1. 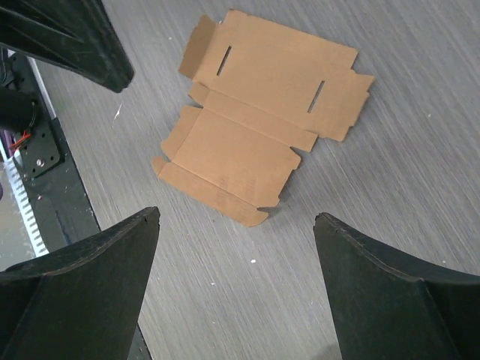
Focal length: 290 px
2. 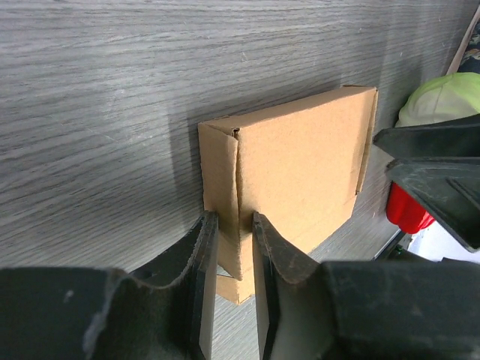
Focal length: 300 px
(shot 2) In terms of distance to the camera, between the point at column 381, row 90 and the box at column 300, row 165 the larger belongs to the point at column 381, row 90.
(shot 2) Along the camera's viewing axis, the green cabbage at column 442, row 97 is 27.0 cm out.
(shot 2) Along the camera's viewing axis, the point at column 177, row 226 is 15.0 cm out.
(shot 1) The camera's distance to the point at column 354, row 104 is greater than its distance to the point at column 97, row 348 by 23.9 cm.
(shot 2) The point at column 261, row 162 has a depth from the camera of 13.6 cm.
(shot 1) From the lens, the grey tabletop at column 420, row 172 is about 30.8 cm away.
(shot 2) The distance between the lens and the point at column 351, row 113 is 18.3 cm.
